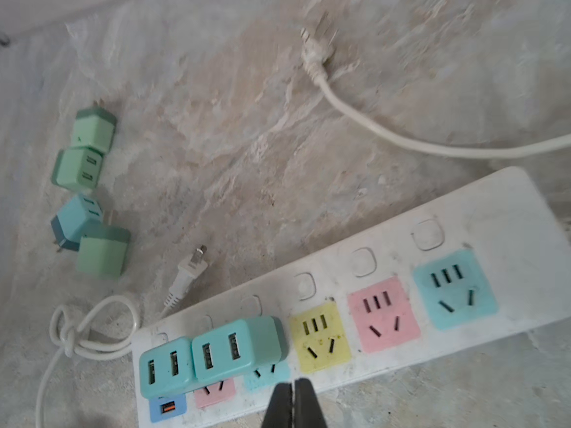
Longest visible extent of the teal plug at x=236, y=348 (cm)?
I'd say 5.4 cm.
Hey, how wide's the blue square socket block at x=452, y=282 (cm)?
Just about 3.6 cm.
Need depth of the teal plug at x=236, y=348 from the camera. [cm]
I'd say 19.4 cm.
